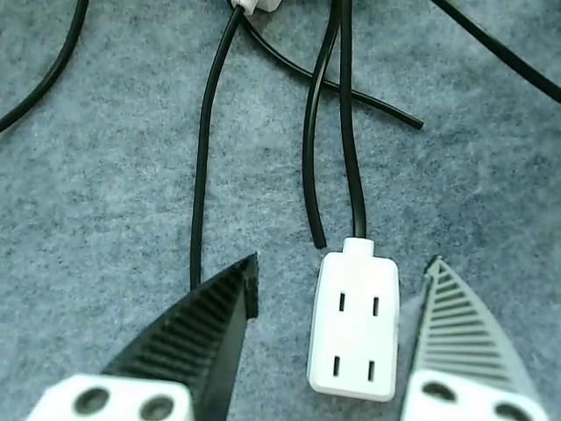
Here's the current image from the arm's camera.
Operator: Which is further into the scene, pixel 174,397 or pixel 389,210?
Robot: Pixel 389,210.
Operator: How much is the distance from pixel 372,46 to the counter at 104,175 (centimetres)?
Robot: 13.4 cm.
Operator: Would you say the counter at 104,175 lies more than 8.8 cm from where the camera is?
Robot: Yes.
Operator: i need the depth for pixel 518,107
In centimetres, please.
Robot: 17.3 cm.
